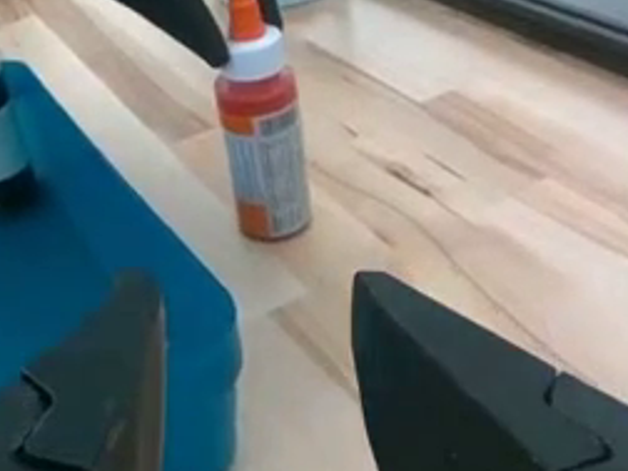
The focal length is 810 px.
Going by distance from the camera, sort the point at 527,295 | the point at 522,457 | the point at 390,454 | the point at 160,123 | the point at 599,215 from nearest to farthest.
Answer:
the point at 522,457, the point at 390,454, the point at 527,295, the point at 599,215, the point at 160,123

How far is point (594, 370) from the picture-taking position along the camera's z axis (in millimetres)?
312

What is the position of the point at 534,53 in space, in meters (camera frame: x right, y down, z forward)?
(0.128, -0.108, 0.497)

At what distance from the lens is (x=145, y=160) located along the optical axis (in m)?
0.443

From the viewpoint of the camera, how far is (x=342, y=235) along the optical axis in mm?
379

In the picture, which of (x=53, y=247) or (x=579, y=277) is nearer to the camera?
(x=579, y=277)

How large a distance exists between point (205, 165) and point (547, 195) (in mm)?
170

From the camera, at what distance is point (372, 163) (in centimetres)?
42.3

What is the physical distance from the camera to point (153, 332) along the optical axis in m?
0.087

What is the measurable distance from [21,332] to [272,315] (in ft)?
0.360

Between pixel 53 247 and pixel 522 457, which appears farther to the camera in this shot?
pixel 53 247

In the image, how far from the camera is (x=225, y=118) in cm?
34.7

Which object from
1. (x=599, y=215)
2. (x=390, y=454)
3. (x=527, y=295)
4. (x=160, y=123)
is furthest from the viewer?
(x=160, y=123)

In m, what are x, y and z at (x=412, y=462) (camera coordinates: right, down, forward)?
(0.010, 0.023, 0.090)

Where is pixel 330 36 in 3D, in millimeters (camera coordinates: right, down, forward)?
(9, -134, 542)

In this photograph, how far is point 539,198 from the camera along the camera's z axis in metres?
0.390

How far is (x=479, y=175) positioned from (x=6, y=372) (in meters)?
0.237

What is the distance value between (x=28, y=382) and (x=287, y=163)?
29.2cm

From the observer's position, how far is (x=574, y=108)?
44.6 cm

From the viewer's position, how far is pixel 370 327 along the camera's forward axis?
0.325 feet

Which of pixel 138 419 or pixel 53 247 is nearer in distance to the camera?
pixel 138 419

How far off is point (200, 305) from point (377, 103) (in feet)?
0.758
